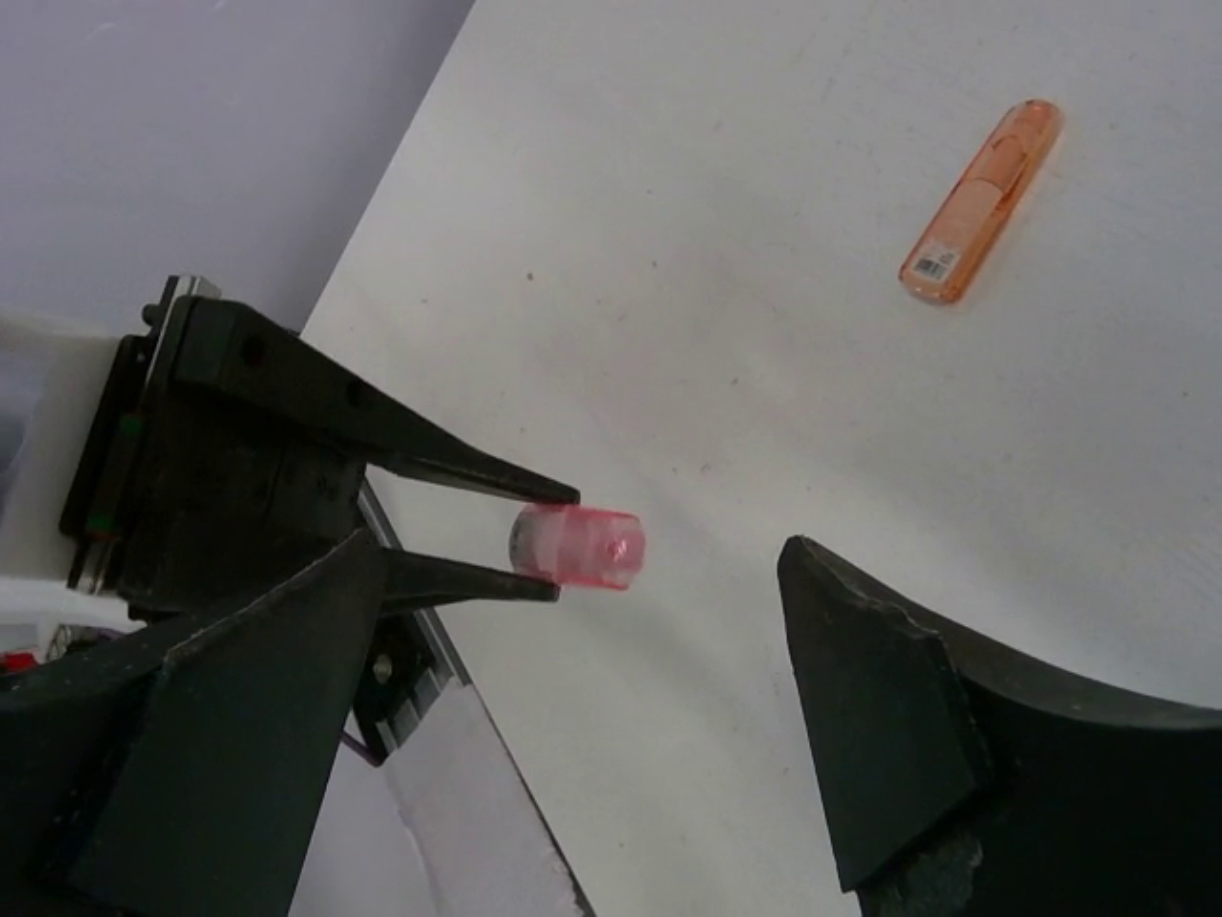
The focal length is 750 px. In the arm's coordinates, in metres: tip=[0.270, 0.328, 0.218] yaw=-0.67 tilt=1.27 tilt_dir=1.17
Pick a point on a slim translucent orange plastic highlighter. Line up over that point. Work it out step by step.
Slim translucent orange plastic highlighter: at (940, 268)
Where the gripper would land: (926, 619)
Gap right in the image ≈ 0.027 m
Gap up in the image ≈ 0.138 m
Image right, in the arm's axes = (cos(yaw), sin(yaw)) = (cos(-0.67), sin(-0.67)) = (0.784, -0.621)
Image up, in the arm's axes = (-sin(yaw), cos(yaw)) = (0.621, 0.784)
Move = gap right × image right + gap up × image up = 0.027 × (0.784, -0.621) + 0.138 × (0.621, 0.784) = (0.107, 0.091) m
New position = tip + move = (0.270, 0.328) + (0.107, 0.091) = (0.377, 0.419) m
Length of the move = √(0.107² + 0.091²) = 0.140 m
Lined up to begin with (within 0.02 m)? 0.140 ≥ 0.02, so no
